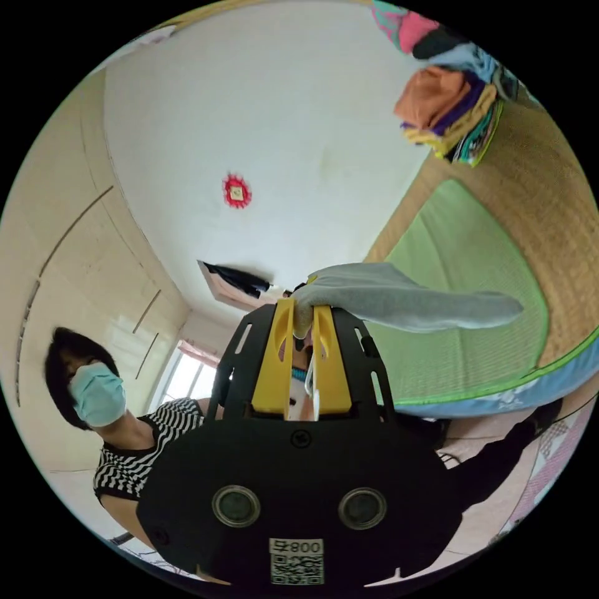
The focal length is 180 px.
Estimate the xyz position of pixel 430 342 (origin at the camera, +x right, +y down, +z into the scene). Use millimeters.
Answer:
(477, 137, 546)

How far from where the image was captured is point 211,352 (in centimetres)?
405.6

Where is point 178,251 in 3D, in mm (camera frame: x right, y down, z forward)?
(-1747, -762, 2045)

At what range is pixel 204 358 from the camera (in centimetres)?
412.7

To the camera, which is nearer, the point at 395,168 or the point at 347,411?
the point at 347,411

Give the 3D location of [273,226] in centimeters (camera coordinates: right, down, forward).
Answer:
(-25.3, -69.0, 144.5)

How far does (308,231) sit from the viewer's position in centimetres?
141.9

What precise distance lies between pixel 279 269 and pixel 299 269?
0.767 feet

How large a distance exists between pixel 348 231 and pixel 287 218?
510 millimetres

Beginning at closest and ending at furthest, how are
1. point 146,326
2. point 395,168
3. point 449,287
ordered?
1. point 449,287
2. point 395,168
3. point 146,326

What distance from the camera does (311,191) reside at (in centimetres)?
108.3

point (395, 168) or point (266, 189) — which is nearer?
point (395, 168)

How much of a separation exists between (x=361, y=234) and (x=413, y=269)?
0.657 meters

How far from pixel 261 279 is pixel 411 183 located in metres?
1.971

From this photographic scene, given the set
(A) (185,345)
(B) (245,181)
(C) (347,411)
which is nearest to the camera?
(C) (347,411)

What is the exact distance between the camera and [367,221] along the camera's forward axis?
1190 millimetres

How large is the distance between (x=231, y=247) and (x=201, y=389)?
3999mm

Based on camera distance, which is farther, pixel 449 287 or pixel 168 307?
pixel 168 307

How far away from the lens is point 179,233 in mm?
1708

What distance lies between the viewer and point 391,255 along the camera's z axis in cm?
105.8

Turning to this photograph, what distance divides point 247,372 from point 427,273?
86.3 cm

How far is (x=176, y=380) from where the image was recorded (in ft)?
12.730

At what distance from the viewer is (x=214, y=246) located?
1825 millimetres
